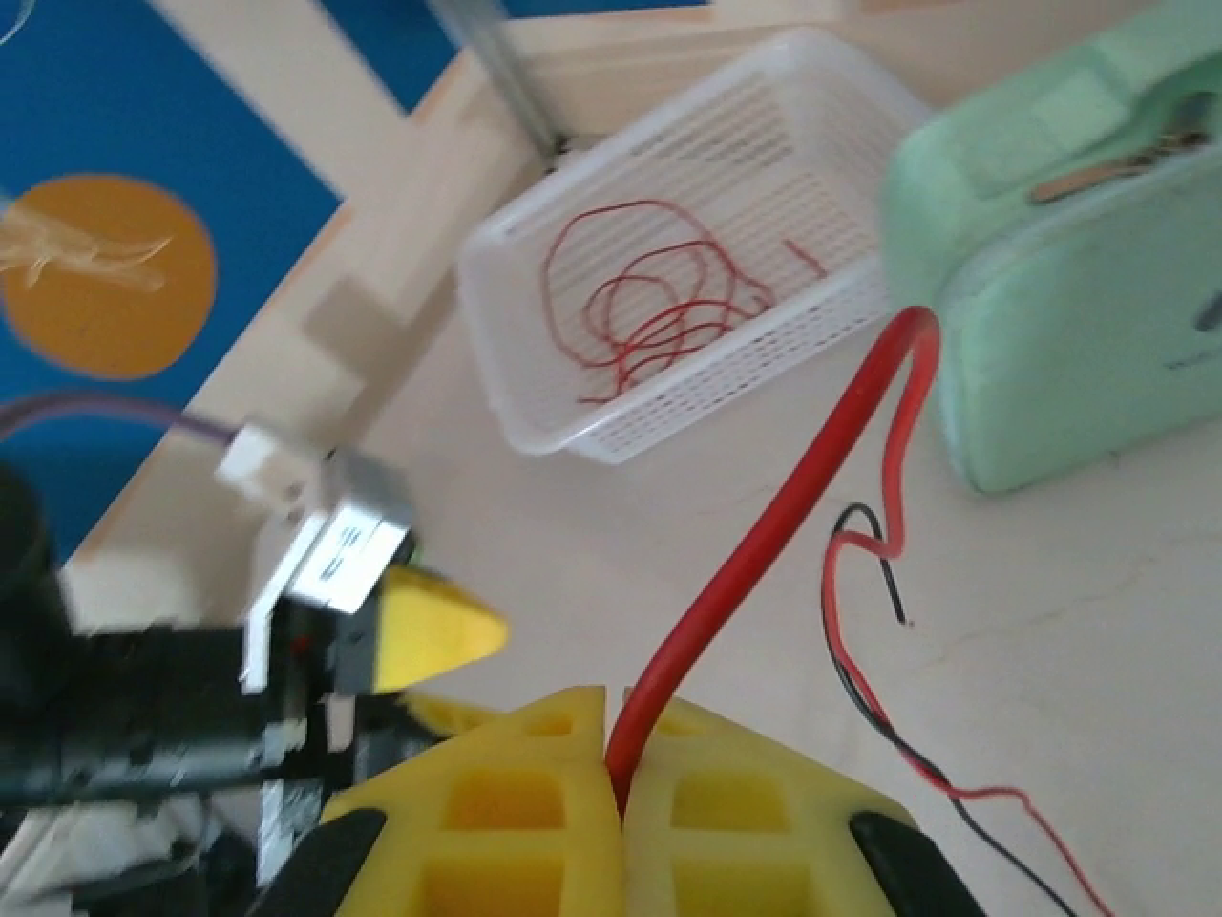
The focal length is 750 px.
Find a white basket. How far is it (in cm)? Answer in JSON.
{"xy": [774, 151], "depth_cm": 65.3}
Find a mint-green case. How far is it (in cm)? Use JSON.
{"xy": [1079, 300], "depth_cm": 31.0}
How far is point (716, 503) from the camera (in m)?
0.538
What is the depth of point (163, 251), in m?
0.621
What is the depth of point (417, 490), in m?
0.677
